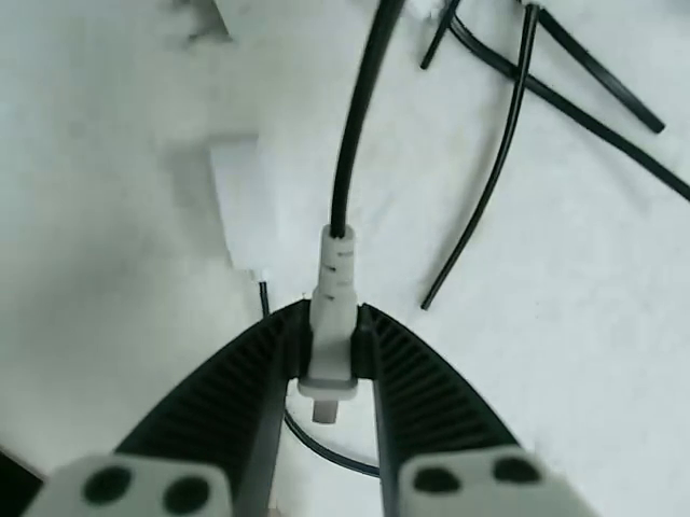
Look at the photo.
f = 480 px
The spot at pixel (76, 178) is at a depth of 20 centimeters.
The estimated depth of the spot at pixel (358, 400) from the camera is 22 centimeters.
The distance from the white socket at (239, 206) to the white plug at (335, 270) is 8 centimeters.
Comparing the white socket at (239, 206) and the white plug at (335, 270), the more distant object is the white socket.
Measured from the camera, the spot at pixel (569, 262) is 21 centimeters away.
The photo places the spot at pixel (337, 280) at a depth of 11 centimeters.
